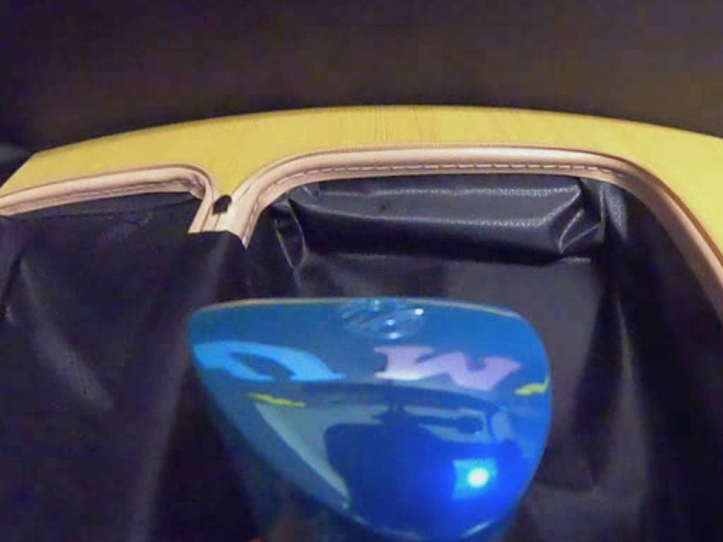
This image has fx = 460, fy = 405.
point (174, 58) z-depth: 337 mm
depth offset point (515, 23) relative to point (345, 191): 69 mm
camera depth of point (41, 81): 333 mm
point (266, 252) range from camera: 222 mm
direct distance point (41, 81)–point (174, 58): 155 mm
